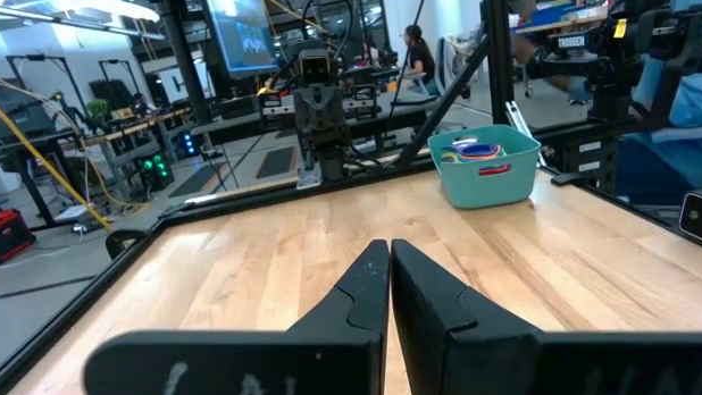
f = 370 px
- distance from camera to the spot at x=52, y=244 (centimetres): 372.1
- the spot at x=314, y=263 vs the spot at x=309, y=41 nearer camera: spot at x=314, y=263
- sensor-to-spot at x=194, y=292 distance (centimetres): 49.7
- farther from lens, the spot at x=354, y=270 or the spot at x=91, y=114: spot at x=91, y=114
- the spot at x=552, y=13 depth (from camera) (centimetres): 377.0
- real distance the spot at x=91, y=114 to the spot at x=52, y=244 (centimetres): 153.3
